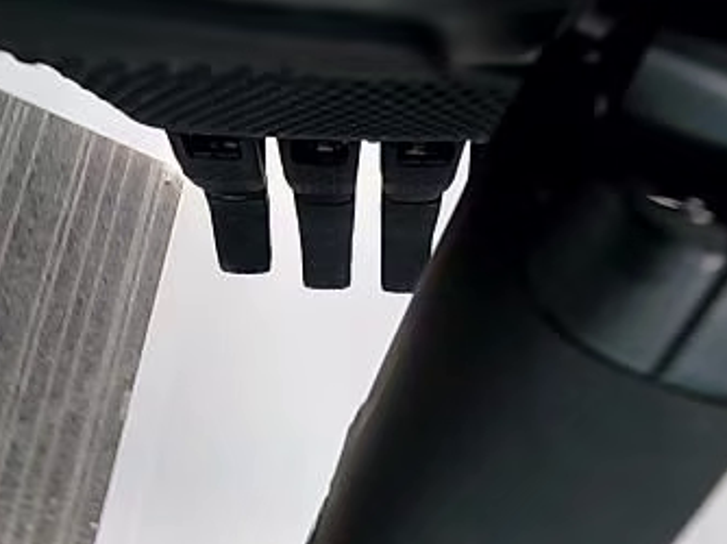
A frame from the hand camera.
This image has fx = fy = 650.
Of the spot at x=101, y=299 and the spot at x=240, y=475, the more remote from the camera is the spot at x=101, y=299.
Of the spot at x=38, y=399 and the spot at x=149, y=64, the one with the larger depth is the spot at x=38, y=399.
The spot at x=68, y=408 and the spot at x=240, y=475 are 266 mm apart.
From the spot at x=1, y=351 to the spot at x=101, y=299 it is 97 mm.
